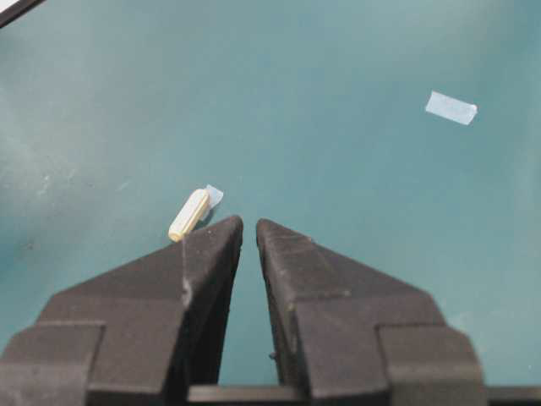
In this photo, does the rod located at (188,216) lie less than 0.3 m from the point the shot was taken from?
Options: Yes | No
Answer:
Yes
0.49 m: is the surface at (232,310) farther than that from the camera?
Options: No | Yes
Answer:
No
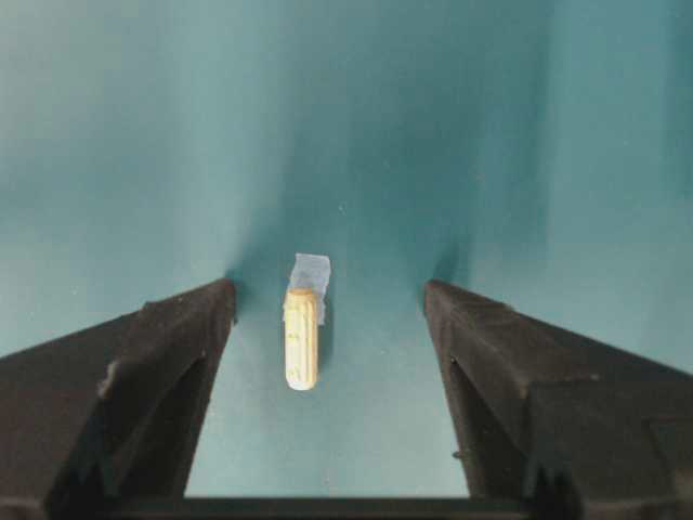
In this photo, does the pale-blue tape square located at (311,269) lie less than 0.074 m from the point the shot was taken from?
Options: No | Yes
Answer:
No
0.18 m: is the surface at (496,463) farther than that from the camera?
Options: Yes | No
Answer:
No
